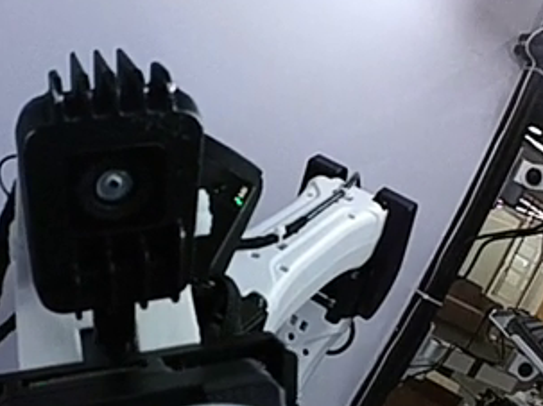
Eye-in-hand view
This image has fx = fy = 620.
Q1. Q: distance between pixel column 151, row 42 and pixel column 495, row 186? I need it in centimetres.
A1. ~48.3 centimetres

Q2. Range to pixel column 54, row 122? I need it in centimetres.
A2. Estimated at 10.8 centimetres.

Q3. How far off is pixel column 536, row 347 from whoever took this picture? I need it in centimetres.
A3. That's 68.9 centimetres.

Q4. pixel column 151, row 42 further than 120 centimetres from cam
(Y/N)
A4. N

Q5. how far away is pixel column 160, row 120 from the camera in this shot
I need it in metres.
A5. The camera is 0.118 metres from pixel column 160, row 120.

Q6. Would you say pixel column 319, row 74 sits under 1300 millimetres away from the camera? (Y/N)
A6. Y

